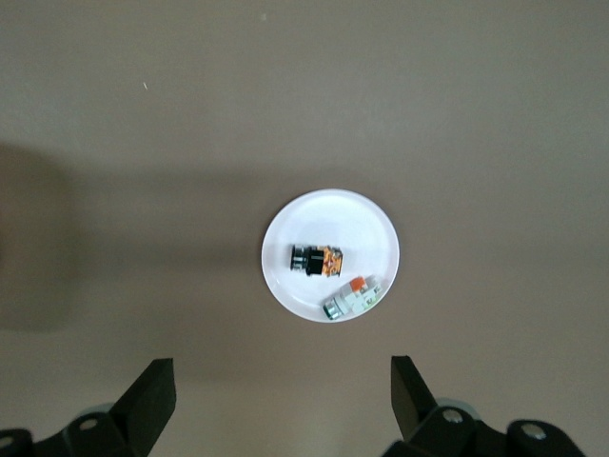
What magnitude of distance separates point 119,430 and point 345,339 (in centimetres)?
45.6

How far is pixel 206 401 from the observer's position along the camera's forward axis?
0.55 m

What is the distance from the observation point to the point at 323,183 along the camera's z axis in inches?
19.11

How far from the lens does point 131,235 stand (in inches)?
19.42

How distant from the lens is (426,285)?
521 mm

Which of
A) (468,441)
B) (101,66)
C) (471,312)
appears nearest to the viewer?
(468,441)

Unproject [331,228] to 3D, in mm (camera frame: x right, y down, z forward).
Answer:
(33, -1, 495)

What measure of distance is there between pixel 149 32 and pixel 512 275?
57.4 cm

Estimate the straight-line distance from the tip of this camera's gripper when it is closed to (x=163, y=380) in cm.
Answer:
5.0

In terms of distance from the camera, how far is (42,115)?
45.6 cm

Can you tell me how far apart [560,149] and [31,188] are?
0.70 metres

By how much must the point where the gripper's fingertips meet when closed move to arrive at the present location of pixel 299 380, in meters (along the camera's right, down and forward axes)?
(0.000, 0.165, 0.386)

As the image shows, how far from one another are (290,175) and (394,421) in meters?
0.41

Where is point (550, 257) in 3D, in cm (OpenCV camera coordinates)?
(34.5, 3.9, 51.7)

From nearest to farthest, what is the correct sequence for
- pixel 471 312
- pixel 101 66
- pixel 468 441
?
pixel 468 441, pixel 101 66, pixel 471 312

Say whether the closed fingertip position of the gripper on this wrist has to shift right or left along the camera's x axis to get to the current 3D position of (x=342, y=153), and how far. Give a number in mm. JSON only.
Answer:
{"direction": "right", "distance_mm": 57}

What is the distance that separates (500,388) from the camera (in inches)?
22.16

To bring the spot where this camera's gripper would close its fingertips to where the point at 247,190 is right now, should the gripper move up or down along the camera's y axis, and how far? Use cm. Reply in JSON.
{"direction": "up", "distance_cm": 11.1}

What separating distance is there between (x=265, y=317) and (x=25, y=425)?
1.328ft

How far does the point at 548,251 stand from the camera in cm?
51.5

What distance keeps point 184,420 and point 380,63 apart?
580 mm

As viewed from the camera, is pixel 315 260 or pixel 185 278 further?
pixel 185 278

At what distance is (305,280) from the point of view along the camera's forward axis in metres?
0.51

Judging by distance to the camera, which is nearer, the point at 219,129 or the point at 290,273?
the point at 219,129

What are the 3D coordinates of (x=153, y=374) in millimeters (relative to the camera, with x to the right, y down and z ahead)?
(-55, 52, 133)

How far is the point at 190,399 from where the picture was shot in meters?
0.55

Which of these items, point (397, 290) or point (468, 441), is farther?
point (397, 290)
